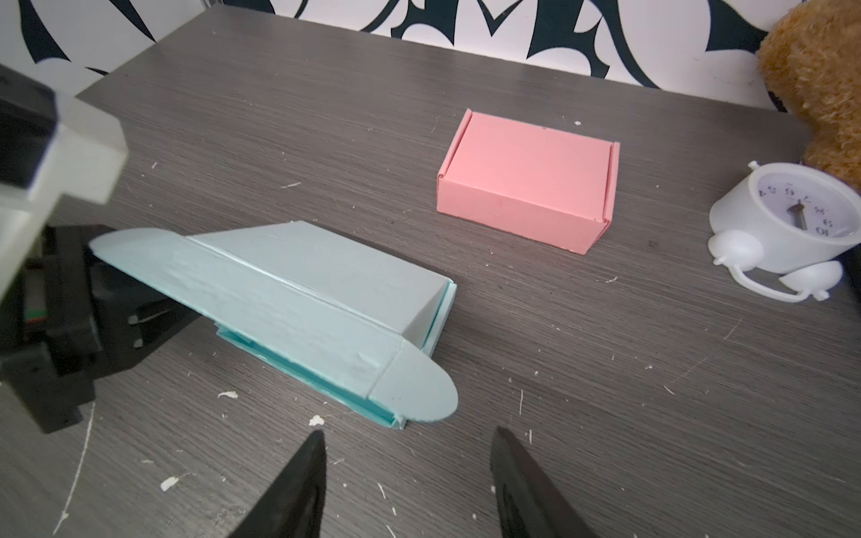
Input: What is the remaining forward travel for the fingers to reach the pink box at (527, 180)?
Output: about 216 mm
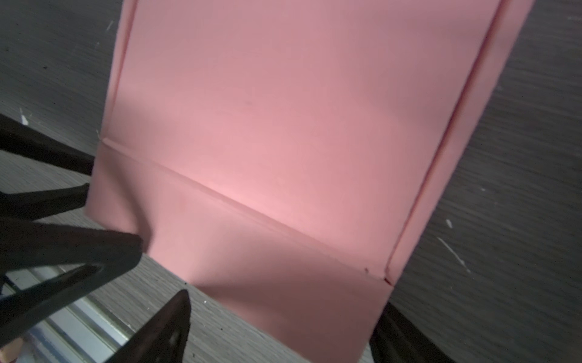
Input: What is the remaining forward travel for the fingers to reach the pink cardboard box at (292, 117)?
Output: about 13 mm
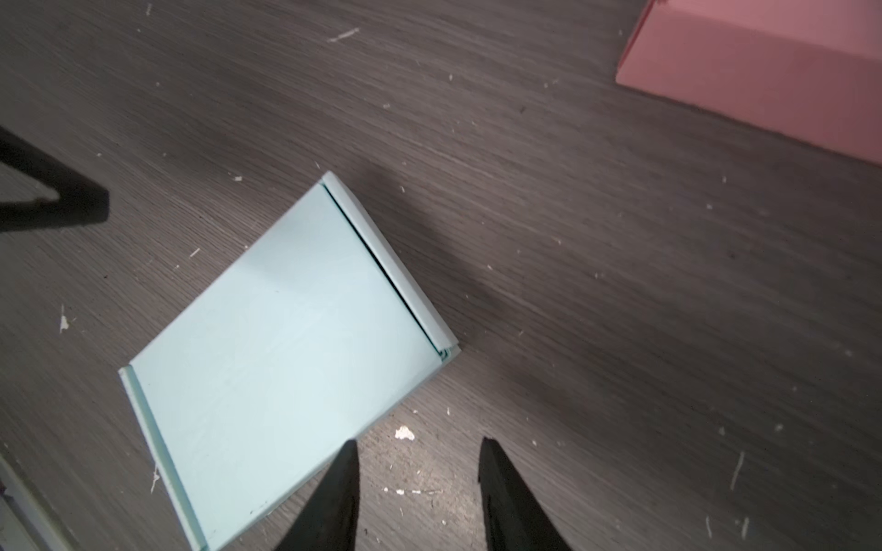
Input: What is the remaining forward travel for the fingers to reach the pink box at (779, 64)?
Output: about 83 mm
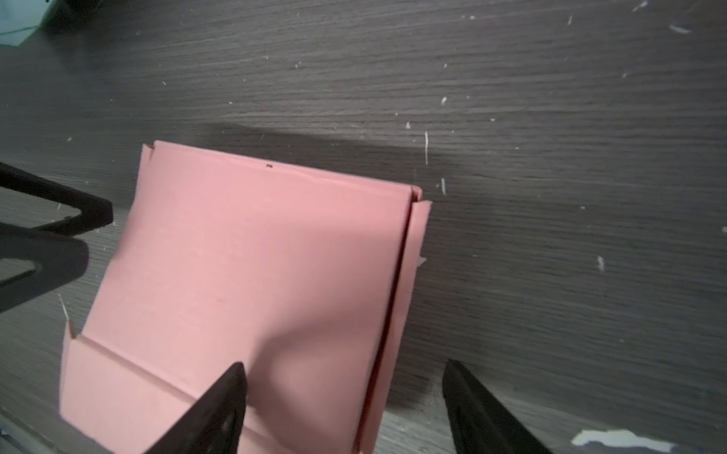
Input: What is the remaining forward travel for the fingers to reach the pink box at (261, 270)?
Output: about 25 mm
